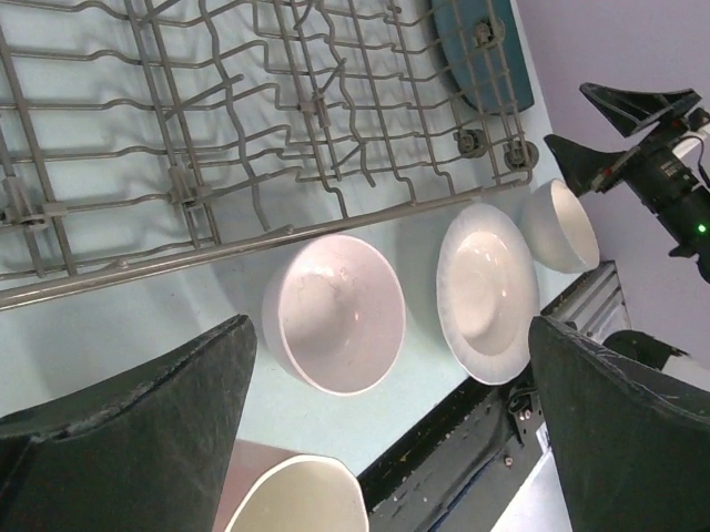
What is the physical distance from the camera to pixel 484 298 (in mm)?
509

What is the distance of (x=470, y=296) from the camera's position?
0.495m

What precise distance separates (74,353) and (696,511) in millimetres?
287

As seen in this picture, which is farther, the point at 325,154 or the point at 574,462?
the point at 325,154

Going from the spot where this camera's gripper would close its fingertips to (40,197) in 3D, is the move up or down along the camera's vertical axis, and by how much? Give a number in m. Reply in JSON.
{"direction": "up", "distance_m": 0.055}

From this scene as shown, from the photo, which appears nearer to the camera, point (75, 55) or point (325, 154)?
point (75, 55)

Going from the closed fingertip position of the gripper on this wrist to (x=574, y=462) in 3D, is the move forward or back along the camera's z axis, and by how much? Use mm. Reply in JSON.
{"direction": "back", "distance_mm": 42}

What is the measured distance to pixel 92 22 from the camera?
0.972 ft

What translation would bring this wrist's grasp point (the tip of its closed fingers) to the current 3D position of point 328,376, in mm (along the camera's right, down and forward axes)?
(-28, 59, 187)

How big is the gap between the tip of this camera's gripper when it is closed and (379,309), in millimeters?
222

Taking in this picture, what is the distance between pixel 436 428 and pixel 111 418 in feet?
1.361

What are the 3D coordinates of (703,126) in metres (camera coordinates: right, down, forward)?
(0.379, -0.152, 0.483)

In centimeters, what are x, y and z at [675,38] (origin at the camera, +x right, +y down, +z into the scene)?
(44.4, -31.7, 62.0)

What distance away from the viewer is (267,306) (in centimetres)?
30.6

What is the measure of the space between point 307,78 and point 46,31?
0.178 meters

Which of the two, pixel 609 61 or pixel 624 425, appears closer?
pixel 624 425

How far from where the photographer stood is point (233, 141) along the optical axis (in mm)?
345

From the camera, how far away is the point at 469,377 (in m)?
0.504

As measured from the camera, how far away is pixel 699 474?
6.1 cm

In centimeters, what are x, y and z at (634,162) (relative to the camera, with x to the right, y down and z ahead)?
(30.2, -11.2, 48.9)

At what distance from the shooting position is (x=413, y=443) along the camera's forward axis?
1.416 feet

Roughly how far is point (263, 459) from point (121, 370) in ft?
0.366

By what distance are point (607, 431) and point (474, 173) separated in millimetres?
479

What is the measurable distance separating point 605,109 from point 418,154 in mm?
205

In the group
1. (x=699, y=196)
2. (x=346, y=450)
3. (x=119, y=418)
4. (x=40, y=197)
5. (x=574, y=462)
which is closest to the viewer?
(x=119, y=418)

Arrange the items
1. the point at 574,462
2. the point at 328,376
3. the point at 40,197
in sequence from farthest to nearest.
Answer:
the point at 328,376 > the point at 40,197 > the point at 574,462

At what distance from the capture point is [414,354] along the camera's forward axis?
17.36 inches
